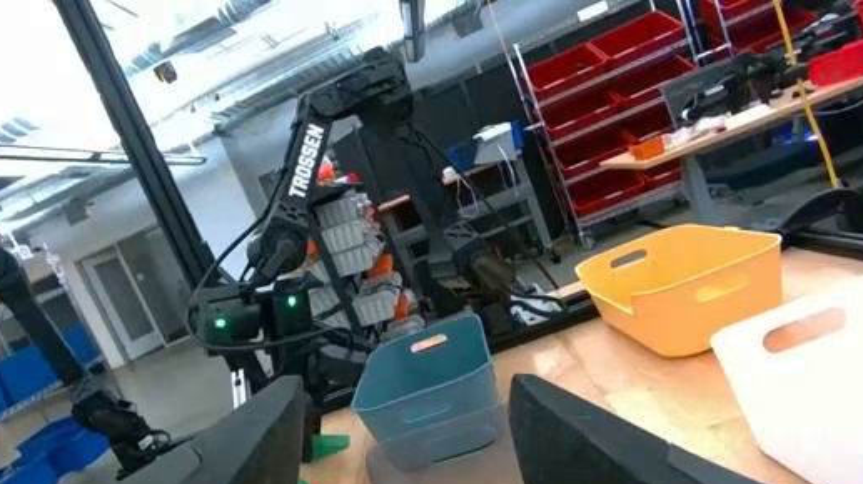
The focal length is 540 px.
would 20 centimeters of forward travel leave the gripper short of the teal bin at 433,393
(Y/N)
Y.
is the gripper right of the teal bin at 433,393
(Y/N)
N.
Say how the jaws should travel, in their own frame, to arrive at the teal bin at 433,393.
Right 5.8 centimeters, down 18.5 centimeters and forward 32.2 centimeters.
